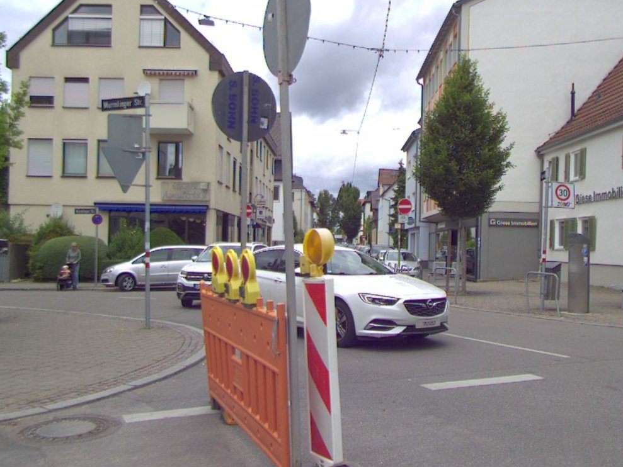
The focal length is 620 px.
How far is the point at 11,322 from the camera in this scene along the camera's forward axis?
11.2m

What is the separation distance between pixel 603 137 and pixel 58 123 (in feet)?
77.2

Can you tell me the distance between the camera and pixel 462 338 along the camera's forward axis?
9447 mm

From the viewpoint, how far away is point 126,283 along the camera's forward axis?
21839mm

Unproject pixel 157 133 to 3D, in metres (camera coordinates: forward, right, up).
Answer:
(29.32, -7.25, 4.51)

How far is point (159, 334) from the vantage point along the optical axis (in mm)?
9509

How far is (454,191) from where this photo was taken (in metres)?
18.5

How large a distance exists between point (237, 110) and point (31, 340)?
18.0 ft

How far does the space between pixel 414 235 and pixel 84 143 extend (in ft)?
81.6

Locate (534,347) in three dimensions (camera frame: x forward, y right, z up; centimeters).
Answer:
(865, 312, -153)

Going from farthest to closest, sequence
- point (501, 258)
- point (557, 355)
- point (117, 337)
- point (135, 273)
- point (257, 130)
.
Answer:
point (501, 258) > point (135, 273) > point (117, 337) > point (557, 355) > point (257, 130)

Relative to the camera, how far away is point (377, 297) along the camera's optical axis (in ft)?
28.1

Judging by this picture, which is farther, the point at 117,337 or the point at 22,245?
the point at 22,245

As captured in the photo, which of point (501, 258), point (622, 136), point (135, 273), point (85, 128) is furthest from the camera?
point (85, 128)

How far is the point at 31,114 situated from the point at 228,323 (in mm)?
28583

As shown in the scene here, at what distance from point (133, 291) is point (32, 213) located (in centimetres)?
1328

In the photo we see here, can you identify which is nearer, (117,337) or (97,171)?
(117,337)

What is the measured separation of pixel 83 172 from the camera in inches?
1157

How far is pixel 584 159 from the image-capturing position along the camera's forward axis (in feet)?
74.4

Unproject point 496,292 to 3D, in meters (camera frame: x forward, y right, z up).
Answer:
(17.70, 5.28, -1.64)

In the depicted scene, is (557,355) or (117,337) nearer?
(557,355)

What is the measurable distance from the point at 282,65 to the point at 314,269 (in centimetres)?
114

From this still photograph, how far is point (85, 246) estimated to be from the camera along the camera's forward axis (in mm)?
25686
